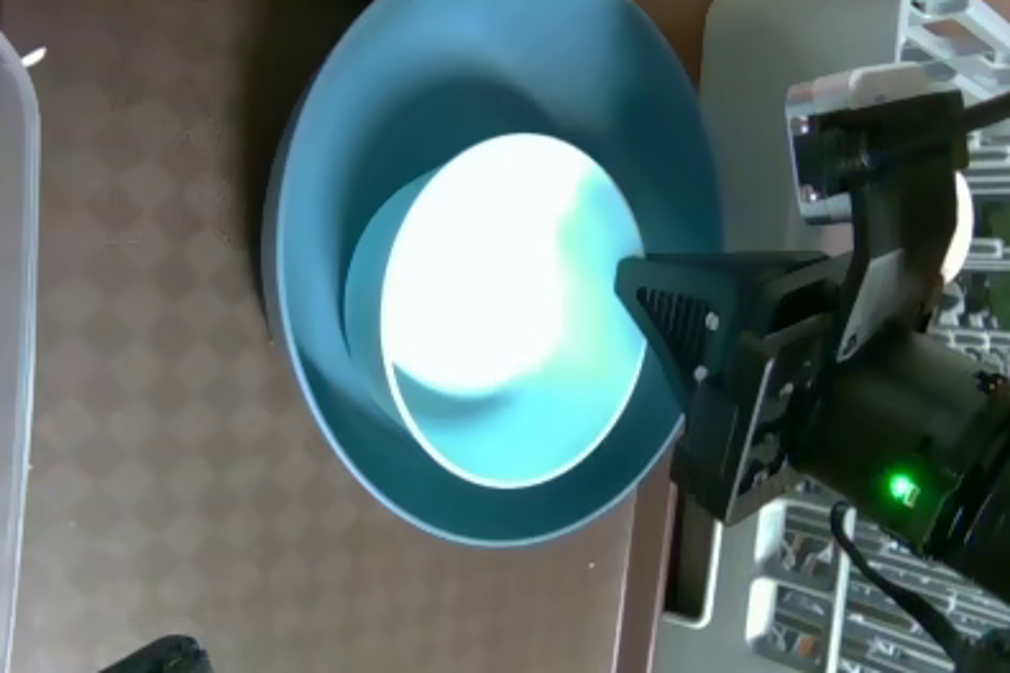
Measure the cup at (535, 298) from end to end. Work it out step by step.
Real size ≈ 12.0 cm
Edge pixels: (371, 394), (641, 238)
Size in pixels = sqrt((641 - 371)^2 + (394 - 238)^2) = 312 px
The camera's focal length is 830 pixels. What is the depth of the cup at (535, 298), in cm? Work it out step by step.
Depth = focal length * real size / size in pixels = 830 * 12.0 / 312 = 31.9 cm
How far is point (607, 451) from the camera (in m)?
0.342
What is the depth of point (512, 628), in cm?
37.0
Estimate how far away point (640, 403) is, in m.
0.351
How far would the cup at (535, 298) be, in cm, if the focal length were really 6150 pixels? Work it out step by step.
Depth = focal length * real size / size in pixels = 6150 * 12.0 / 312 = 236.5 cm
